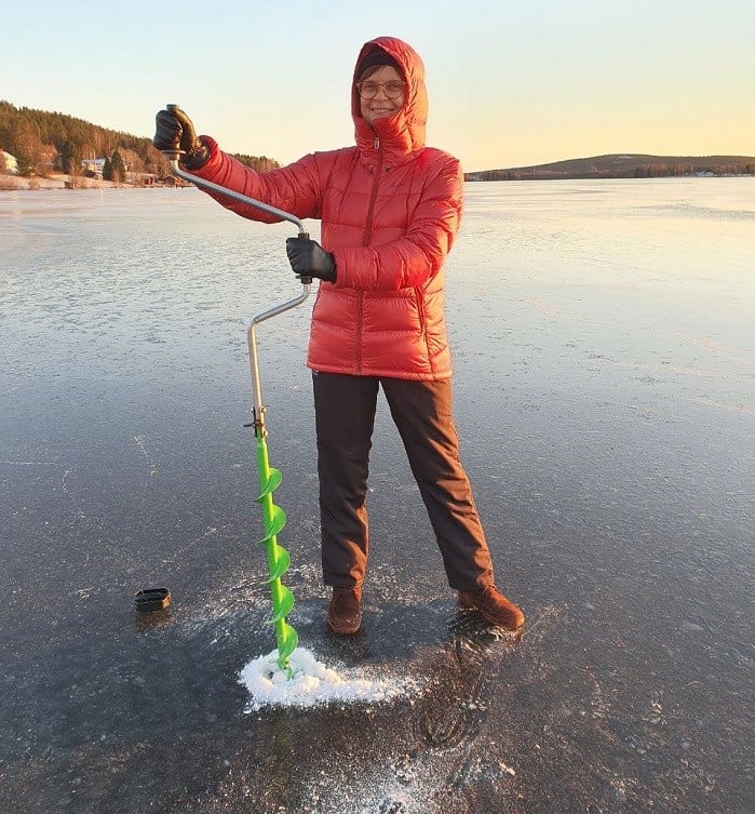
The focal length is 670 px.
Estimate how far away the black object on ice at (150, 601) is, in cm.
262.9
